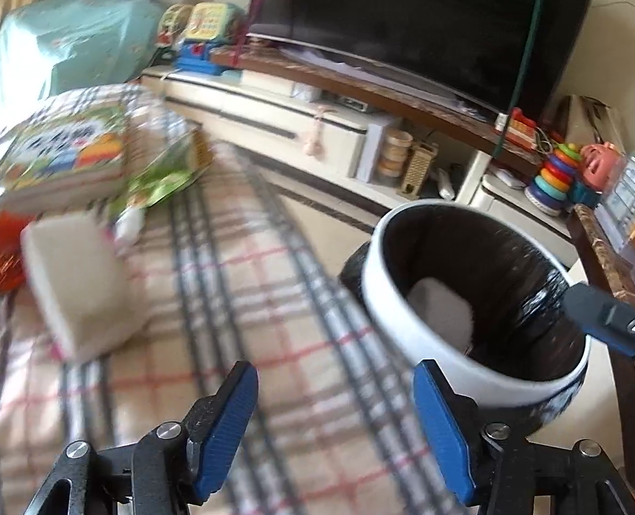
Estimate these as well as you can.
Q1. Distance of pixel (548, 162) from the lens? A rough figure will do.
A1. About 84 centimetres.

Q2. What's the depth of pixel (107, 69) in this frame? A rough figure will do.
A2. About 115 centimetres.

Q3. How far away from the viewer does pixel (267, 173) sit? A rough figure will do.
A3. About 128 centimetres.

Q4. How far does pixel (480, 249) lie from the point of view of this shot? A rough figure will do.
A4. About 32 centimetres.

